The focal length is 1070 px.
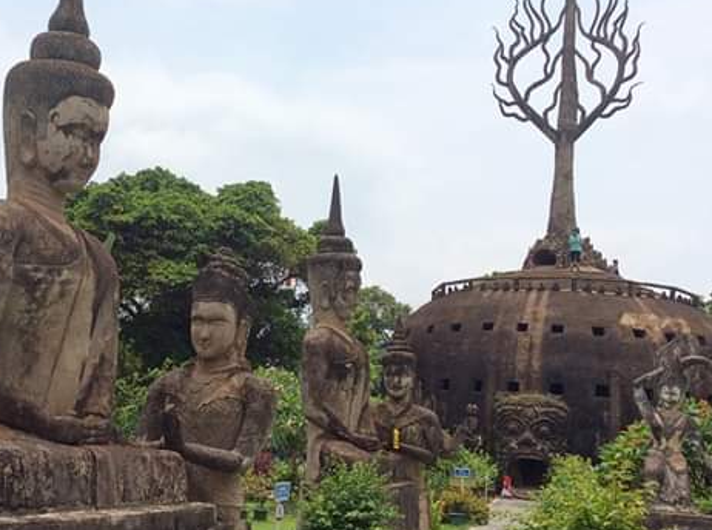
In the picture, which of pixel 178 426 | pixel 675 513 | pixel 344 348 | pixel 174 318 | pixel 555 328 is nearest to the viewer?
pixel 178 426

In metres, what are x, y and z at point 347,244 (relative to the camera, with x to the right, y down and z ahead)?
(-0.11, -0.27, 14.11)

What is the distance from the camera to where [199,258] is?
31.3m

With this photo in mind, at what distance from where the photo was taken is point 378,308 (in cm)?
5346

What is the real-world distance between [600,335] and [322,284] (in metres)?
26.0

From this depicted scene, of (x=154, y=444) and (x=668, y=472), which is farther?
(x=668, y=472)

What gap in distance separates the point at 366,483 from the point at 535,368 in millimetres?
27342

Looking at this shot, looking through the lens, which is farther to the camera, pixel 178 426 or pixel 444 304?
pixel 444 304

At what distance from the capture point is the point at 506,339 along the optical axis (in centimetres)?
3852

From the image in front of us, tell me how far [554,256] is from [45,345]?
3974 centimetres

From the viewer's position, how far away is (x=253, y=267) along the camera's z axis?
34.2 metres

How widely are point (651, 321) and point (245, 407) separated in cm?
3167

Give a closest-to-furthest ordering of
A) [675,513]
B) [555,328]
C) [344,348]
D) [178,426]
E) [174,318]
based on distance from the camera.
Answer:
[178,426] → [344,348] → [675,513] → [174,318] → [555,328]

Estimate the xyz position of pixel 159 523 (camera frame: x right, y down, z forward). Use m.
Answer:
(-1.34, 1.77, 7.24)

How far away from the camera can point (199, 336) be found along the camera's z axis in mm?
9454

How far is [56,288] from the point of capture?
6748mm

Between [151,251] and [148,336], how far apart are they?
8.35 ft

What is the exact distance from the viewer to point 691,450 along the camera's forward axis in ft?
65.6

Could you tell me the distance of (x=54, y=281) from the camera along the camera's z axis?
22.1 ft

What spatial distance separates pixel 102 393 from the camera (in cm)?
718

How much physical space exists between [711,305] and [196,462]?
4840 centimetres

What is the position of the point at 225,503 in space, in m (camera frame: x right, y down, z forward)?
(-1.09, 2.00, 8.91)

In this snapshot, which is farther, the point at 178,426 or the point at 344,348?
the point at 344,348
